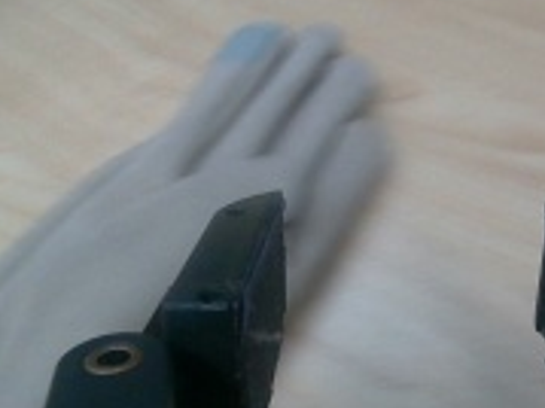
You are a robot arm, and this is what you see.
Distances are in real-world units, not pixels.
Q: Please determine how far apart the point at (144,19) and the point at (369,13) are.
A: Around 3.5 inches.
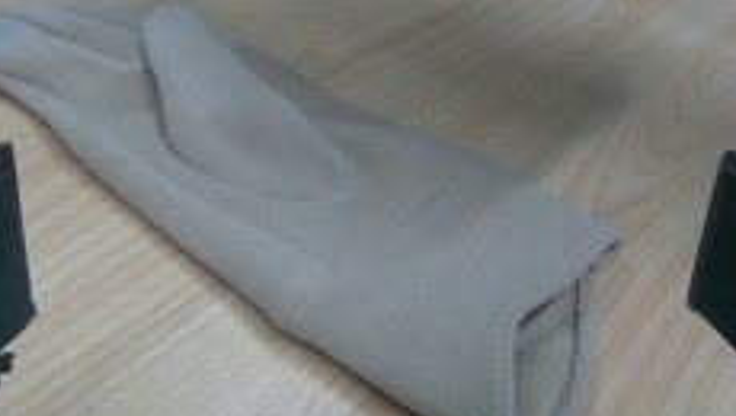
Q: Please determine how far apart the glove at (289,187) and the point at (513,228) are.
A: Around 2.6 inches.
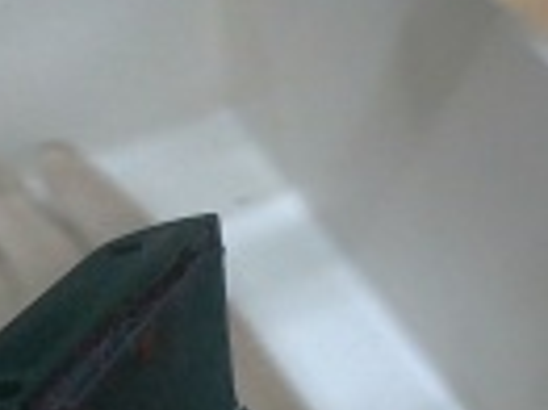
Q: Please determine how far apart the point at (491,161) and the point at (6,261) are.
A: Around 5.9 inches.
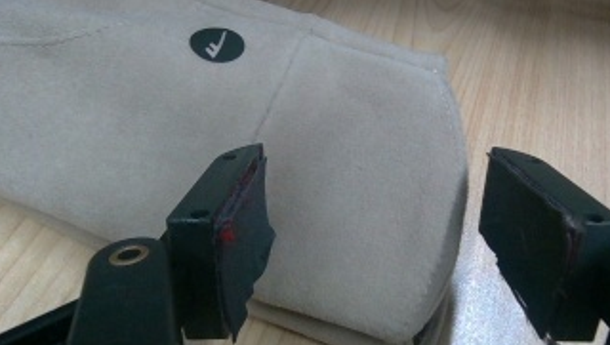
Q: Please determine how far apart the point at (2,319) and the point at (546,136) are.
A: Around 6.7 inches.
